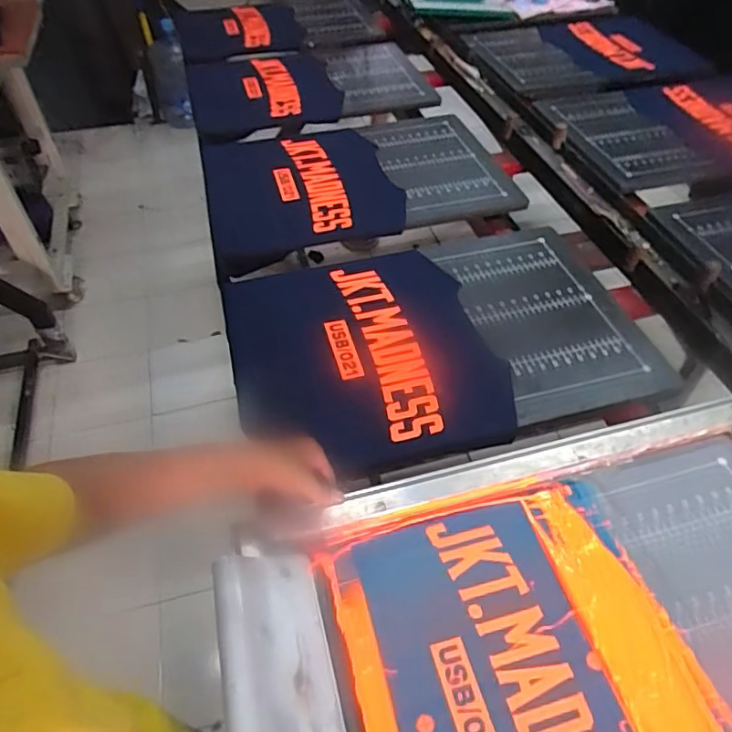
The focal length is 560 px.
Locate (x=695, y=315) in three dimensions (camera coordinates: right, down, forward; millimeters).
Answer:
(497, -76, 844)

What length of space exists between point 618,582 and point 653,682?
3.67 inches

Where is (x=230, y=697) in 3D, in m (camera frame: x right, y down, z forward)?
(-0.114, 0.280, 0.473)

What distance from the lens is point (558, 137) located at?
1.13 meters

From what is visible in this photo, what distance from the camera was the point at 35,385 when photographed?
165.4cm

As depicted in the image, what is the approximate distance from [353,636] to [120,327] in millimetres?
1590

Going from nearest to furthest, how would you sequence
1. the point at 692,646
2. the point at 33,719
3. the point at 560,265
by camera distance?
the point at 33,719
the point at 692,646
the point at 560,265

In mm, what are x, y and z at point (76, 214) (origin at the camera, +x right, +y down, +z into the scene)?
(-1135, -592, 2196)

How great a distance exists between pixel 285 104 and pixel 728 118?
101.4 cm

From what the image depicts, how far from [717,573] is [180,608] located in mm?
1149

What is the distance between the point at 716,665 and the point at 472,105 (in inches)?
49.01

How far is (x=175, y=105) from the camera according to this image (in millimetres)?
2464

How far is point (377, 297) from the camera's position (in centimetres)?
88.1

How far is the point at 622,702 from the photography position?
520mm

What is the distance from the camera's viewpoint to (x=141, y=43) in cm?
245.2

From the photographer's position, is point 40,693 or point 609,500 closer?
point 40,693

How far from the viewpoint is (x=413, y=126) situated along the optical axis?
1227 millimetres

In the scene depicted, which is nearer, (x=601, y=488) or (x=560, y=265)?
(x=601, y=488)

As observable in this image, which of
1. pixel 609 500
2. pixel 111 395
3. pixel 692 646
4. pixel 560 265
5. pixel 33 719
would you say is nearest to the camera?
pixel 33 719

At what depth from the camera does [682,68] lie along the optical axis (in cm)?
139.1

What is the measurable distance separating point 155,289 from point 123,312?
0.824 ft

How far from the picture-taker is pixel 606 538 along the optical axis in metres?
0.62

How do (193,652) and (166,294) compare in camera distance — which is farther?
(166,294)
